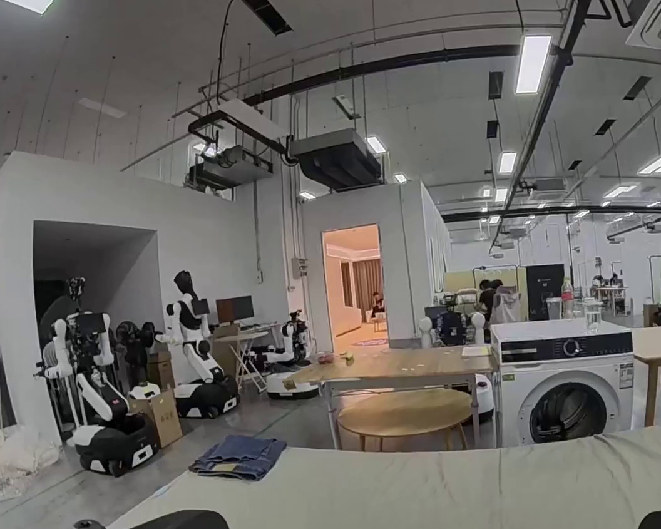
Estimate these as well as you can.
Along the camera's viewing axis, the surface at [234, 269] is 6.3 meters out.
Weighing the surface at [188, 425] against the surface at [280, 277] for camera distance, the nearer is the surface at [188, 425].
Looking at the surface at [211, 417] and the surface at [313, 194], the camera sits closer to the surface at [211, 417].
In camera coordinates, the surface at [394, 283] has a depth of 6.5 meters.
